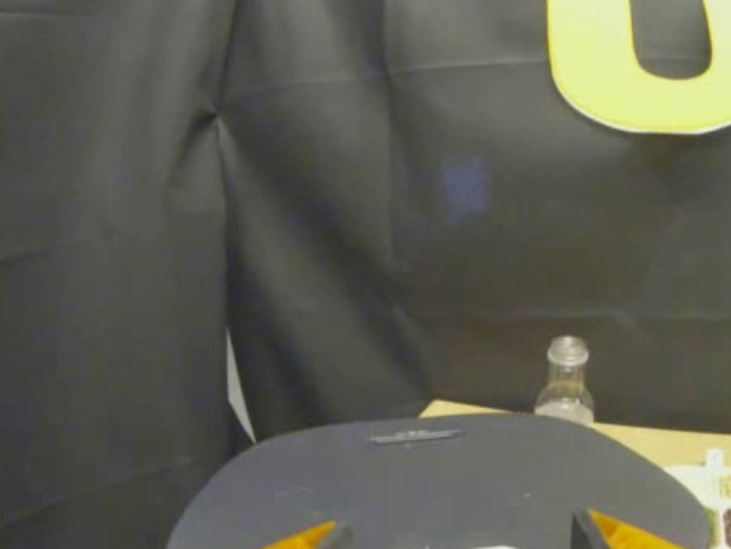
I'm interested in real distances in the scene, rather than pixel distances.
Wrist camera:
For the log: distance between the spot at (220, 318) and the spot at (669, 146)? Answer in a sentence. Between the spot at (220, 318) and the spot at (669, 146), the distance is 79.9 centimetres.
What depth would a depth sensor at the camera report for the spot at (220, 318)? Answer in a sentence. The spot at (220, 318) appears at a camera distance of 91.3 centimetres.
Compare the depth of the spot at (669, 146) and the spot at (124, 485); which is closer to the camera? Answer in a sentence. Measured from the camera, the closer of the spot at (669, 146) and the spot at (124, 485) is the spot at (669, 146).
